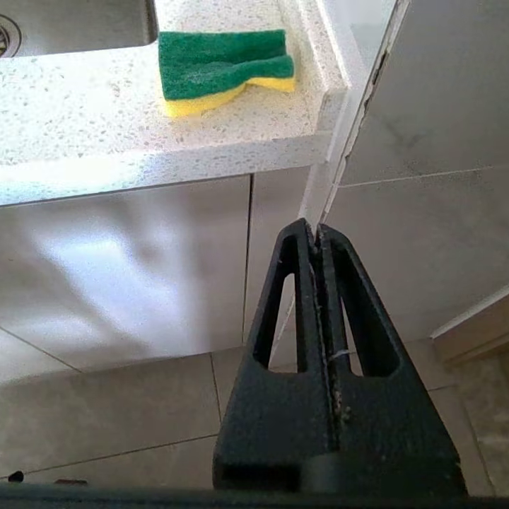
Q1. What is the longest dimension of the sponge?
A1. 9.6 centimetres

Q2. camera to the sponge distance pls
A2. 33.8 centimetres

